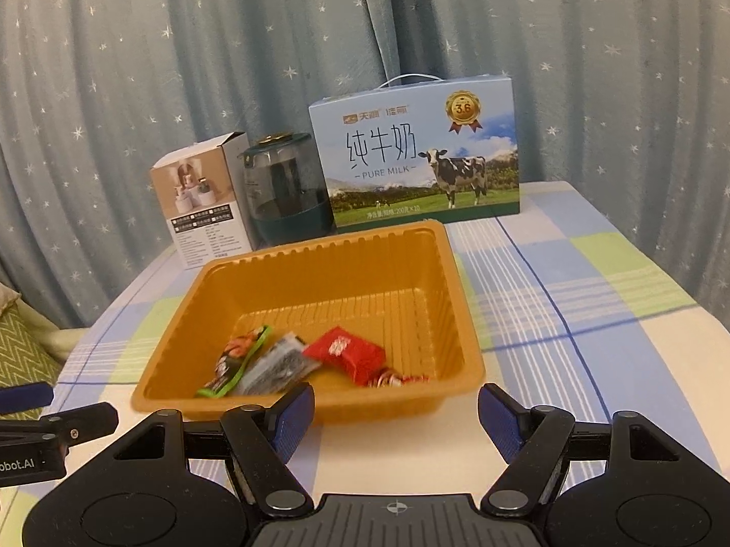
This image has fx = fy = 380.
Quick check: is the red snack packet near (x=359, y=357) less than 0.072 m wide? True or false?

true

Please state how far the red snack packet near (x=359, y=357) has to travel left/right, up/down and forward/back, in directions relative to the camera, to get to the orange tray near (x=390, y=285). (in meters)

0.024 right / 0.061 up / 0.095 forward

